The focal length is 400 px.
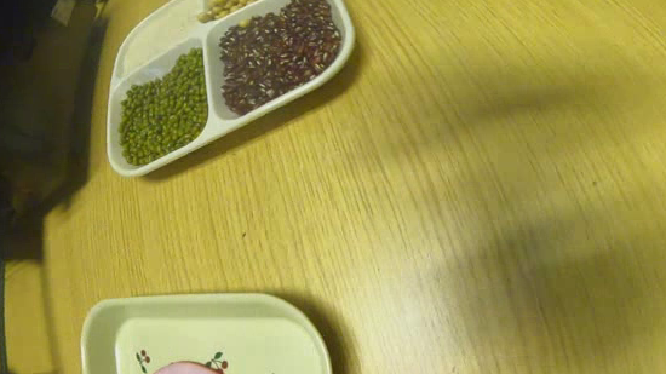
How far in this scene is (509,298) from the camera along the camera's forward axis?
122 millimetres

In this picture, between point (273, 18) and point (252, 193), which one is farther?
point (273, 18)

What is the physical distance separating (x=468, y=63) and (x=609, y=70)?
0.067 meters

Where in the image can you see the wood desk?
[541, 176]

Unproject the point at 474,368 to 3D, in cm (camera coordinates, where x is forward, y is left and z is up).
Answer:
(11.7, -5.1, -7.1)

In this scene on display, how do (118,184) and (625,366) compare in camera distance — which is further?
(118,184)

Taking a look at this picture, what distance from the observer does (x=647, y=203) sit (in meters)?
0.113

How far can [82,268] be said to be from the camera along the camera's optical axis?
8.30 inches

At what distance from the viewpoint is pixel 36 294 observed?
23.1 centimetres

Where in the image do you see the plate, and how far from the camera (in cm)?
[131, 346], 17.1 cm

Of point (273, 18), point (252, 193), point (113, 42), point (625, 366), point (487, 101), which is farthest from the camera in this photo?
point (113, 42)

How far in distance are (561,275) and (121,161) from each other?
0.735 feet

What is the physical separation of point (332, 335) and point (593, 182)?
0.404 feet

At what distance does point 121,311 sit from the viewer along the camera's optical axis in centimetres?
17.3

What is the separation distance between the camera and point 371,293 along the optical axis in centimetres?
14.1

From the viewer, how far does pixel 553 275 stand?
11.9 cm

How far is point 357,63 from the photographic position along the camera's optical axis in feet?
0.597

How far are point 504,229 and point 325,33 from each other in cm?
13.4

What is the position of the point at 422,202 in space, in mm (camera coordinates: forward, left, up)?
(147, -34, -6)
